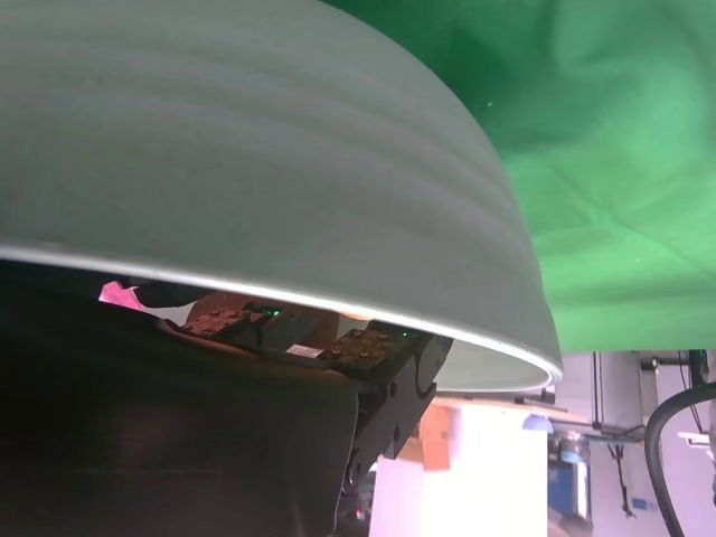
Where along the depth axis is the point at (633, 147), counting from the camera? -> About 169 millimetres.
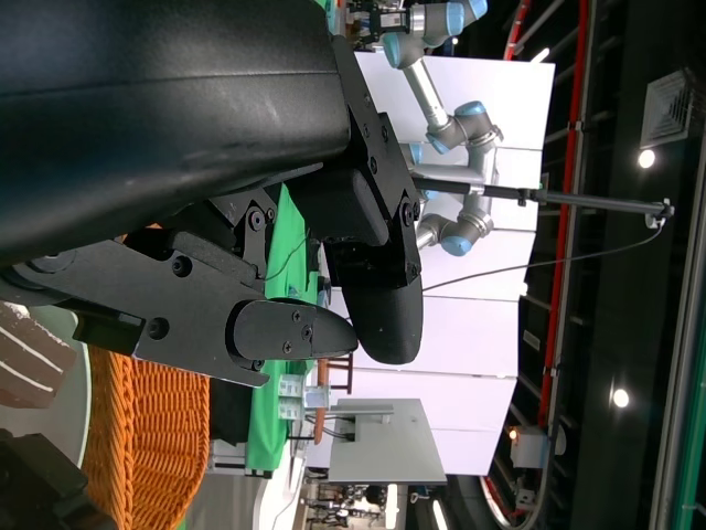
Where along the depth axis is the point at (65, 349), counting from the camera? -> About 233 millimetres.
